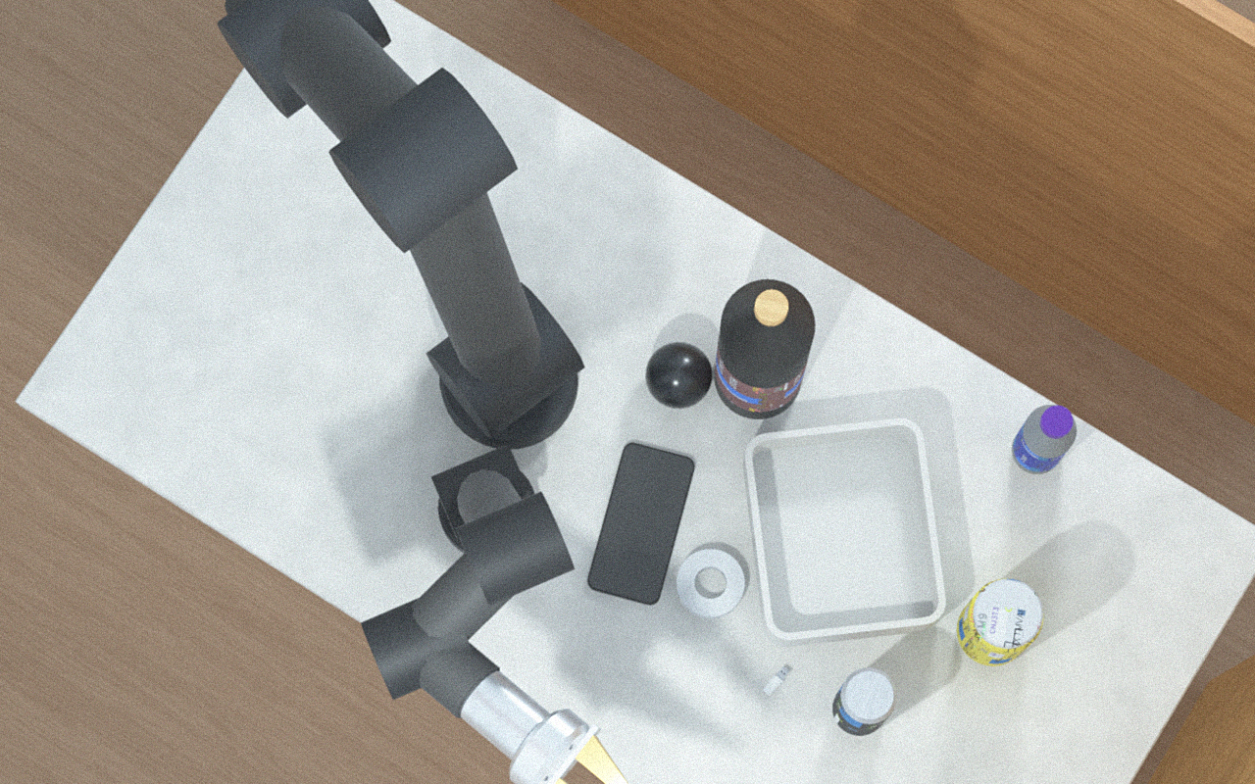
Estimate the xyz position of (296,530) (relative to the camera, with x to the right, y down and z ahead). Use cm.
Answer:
(-32.8, 13.7, 303.7)

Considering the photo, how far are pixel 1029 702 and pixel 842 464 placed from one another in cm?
29.7

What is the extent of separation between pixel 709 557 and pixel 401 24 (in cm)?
63.6

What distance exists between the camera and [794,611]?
301.7 centimetres

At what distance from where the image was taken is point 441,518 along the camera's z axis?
9.859 ft

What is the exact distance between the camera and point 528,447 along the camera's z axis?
10.016ft

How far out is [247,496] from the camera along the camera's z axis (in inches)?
119.82

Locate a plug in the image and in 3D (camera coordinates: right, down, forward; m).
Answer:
(776, 681), at (0.145, 0.283, 2.995)

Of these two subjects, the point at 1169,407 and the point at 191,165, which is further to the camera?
the point at 1169,407

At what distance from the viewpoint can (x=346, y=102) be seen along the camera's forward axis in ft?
8.319

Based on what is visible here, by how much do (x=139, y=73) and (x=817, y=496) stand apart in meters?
1.411

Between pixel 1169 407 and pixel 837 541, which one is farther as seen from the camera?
pixel 1169 407

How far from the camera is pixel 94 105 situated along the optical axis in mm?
4042

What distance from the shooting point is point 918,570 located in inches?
119.07

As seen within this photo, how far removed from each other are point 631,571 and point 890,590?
25.6 cm

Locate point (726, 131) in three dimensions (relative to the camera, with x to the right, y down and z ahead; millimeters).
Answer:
(130, -342, 4033)

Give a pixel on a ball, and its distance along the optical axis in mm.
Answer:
(678, 374), 3000 mm

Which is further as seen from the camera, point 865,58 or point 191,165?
point 865,58

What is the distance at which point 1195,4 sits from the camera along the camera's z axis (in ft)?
9.407
